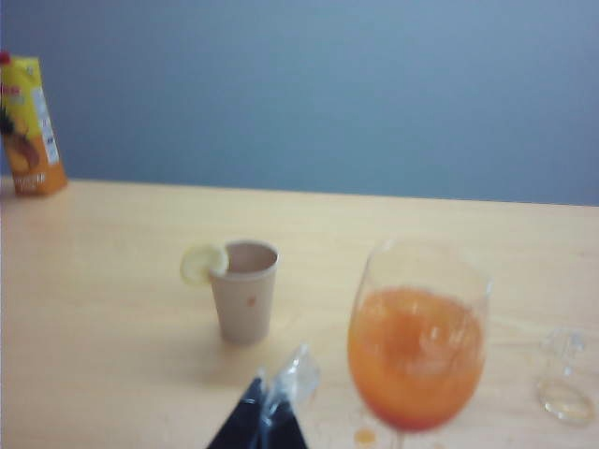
Operator: Please determine the vector pointing from the gripper's fingertips to the beige paper cup, with components in millimeters along the camera axes (x right, y down, z forward).
Robot: (-51, 27, 321)
Operator: Tell me where the lemon slice is, measured from the fingertips: x, y, z in millimeters, camera axes x right, y down, z forward.
Robot: (-92, 1, 320)
Operator: where is the goblet relative to the camera? answer as x, y, z in millimeters, using x right, y down, z forward.
Robot: (59, 62, 227)
